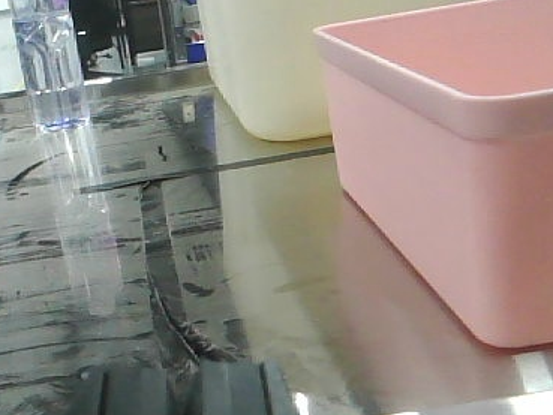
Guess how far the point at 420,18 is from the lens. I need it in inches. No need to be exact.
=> The camera is 18 inches from the point at 420,18.
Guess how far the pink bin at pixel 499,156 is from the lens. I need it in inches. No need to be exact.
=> The camera is 10 inches from the pink bin at pixel 499,156.
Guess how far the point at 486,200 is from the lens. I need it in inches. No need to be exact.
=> The camera is 11 inches from the point at 486,200.
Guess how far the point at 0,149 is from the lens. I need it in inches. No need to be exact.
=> The camera is 27 inches from the point at 0,149.
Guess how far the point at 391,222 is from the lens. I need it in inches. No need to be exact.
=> The camera is 15 inches from the point at 391,222.
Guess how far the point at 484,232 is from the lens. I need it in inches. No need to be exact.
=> The camera is 11 inches from the point at 484,232.
